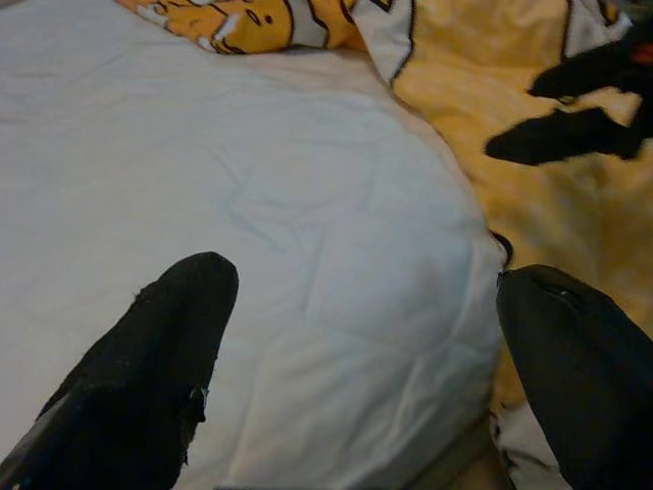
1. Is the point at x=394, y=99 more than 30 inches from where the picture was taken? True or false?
False.
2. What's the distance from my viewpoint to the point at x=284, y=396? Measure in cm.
29.1 centimeters.
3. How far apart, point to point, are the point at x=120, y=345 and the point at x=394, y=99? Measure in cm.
43.6 centimeters.
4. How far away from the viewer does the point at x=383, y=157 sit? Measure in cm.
39.6 centimeters.
